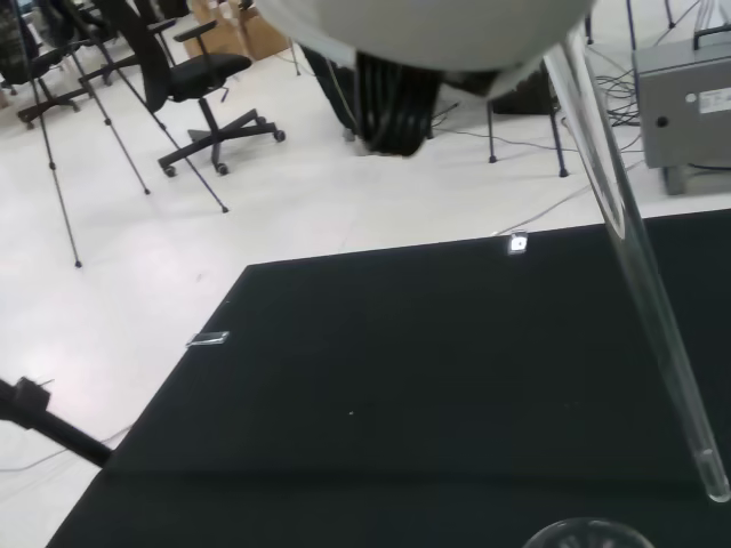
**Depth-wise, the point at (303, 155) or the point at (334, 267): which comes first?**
point at (334, 267)

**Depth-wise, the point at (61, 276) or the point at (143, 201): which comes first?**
point at (61, 276)

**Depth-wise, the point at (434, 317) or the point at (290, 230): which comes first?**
point at (434, 317)

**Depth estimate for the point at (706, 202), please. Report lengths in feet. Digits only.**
6.8

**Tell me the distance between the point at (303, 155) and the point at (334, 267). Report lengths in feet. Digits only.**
8.4

